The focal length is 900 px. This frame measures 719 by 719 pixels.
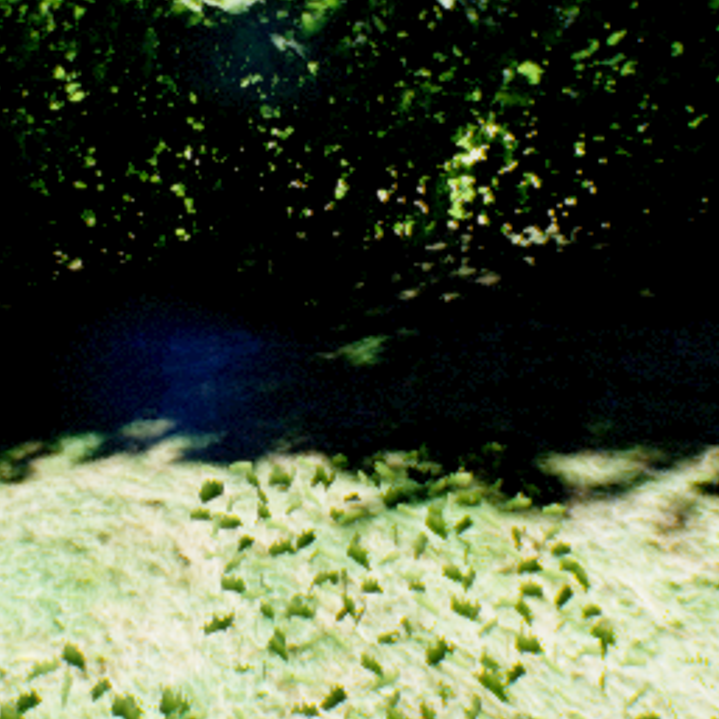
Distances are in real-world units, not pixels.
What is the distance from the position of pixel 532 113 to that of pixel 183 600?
11.0 feet

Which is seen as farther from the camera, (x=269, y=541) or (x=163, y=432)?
(x=163, y=432)

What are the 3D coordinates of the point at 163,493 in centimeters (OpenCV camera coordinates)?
(-86, 55, 390)

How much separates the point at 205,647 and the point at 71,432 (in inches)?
62.9

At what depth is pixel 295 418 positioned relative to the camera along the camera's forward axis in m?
4.49

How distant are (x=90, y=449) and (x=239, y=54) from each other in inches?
93.7

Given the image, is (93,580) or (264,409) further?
(264,409)

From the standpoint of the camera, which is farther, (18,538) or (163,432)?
(163,432)

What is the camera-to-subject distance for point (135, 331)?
553 centimetres

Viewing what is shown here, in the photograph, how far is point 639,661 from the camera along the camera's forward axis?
3239mm

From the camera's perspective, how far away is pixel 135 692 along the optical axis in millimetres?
2979

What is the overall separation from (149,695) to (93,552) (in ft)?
2.39

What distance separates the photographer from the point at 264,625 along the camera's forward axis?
335 cm

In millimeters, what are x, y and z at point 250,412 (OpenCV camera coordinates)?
(-572, 237, 4546)

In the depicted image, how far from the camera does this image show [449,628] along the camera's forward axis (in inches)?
132

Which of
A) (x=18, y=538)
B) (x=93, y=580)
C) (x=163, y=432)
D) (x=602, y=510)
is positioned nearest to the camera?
(x=93, y=580)

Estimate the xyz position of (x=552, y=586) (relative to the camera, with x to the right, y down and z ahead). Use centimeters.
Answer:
(64, 76, 353)

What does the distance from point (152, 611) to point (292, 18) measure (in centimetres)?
337

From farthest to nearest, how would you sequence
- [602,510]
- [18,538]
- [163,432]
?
[163,432], [602,510], [18,538]

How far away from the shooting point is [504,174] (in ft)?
17.0

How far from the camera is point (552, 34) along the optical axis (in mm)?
4986

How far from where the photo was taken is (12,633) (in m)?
3.14

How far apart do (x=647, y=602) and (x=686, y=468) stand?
800 millimetres
